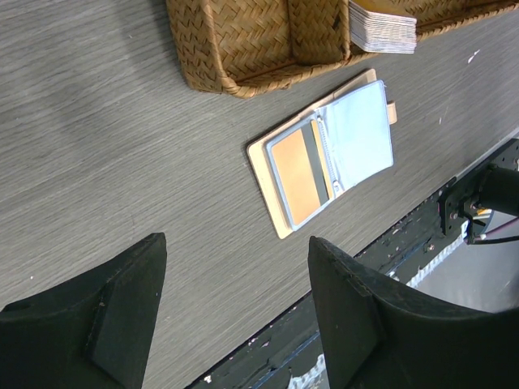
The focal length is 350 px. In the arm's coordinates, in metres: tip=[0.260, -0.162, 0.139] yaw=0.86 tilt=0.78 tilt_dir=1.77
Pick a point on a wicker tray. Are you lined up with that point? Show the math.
Wicker tray: at (257, 44)
Where the gripper would land if it went straight down: (145, 178)
Error right in the picture ≈ 0.092 m
Error up in the picture ≈ 0.095 m
Picture right, in the arm's axes = (cos(yaw), sin(yaw)) = (cos(0.86), sin(0.86)) = (0.652, 0.758)
Picture up, in the arm's axes = (-sin(yaw), cos(yaw)) = (-0.758, 0.652)
Move = error right × picture right + error up × picture up = 0.092 × (0.652, 0.758) + 0.095 × (-0.758, 0.652) = (-0.012, 0.132) m
New position = tip + move = (0.260, -0.162) + (-0.012, 0.132) = (0.248, -0.030) m
Length of the move = √((-0.012)² + 0.132²) = 0.133 m
Lined up (within 0.02 m)? 0.133 ≥ 0.02, so no
